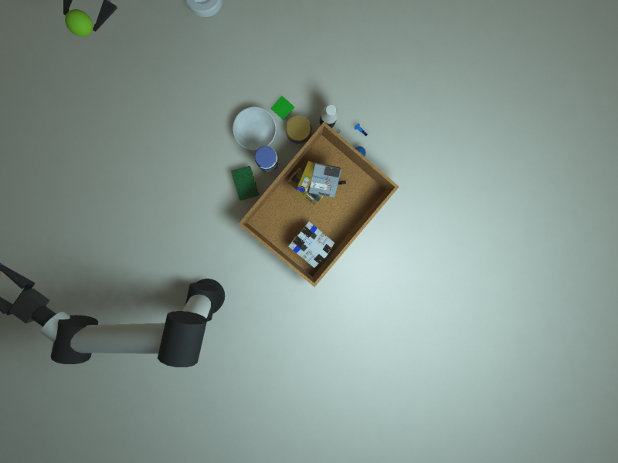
(1) Camera-to-tile seen at [282, 107] range?
A. 0.6 m
B. 2.3 m
C. 0.3 m
D. 1.2 m
Solution: D
(2) Based on this photo, what's the distance between the spot at [432, 447] and the bowl seen at [254, 128]?
A. 1.2 m
B. 2.0 m
Solution: A
(3) Distance of the spot at [432, 447] from the lens?
A. 1.3 m
B. 12.2 m
C. 5.8 m
D. 2.7 m
Solution: A
(4) The jar seen at [266, 159] is how far from the camera?
A. 1.1 m
B. 0.7 m
C. 0.4 m
Solution: A
(5) how far away is the box seen at [311, 245] from the jar seen at [266, 159]
A. 0.4 m
B. 0.2 m
C. 0.6 m
D. 0.3 m
Solution: D
(6) Could you estimate how far the bowl seen at [254, 128] is from the camera?
A. 0.8 m
B. 1.8 m
C. 1.2 m
D. 0.5 m
Solution: C
